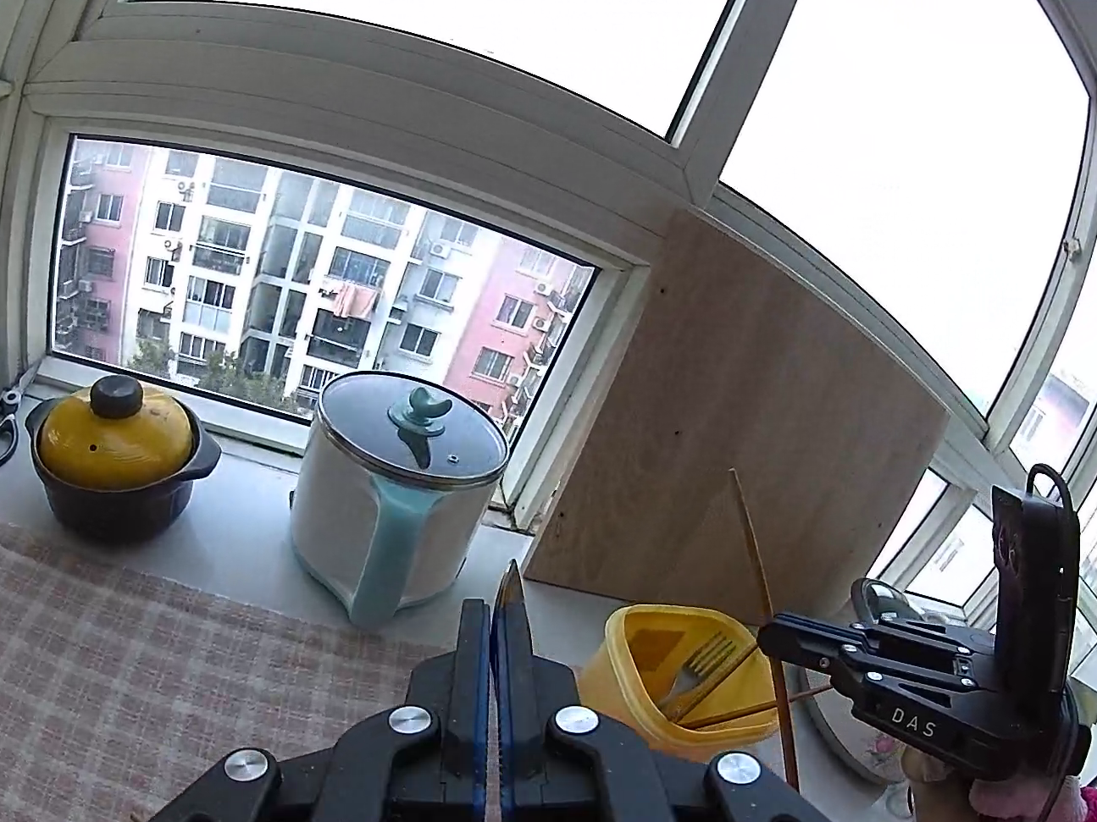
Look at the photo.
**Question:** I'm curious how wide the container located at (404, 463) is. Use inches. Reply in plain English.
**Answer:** The span of the container located at (404, 463) from edge to edge is 6.0 inches.

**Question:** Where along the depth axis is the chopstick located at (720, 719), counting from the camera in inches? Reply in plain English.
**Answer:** Seen from the camera, the chopstick located at (720, 719) lies at a depth of 12.9 inches.

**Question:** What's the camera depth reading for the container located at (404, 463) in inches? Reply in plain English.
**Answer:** Measured from the camera, the container located at (404, 463) is 14.7 inches away.

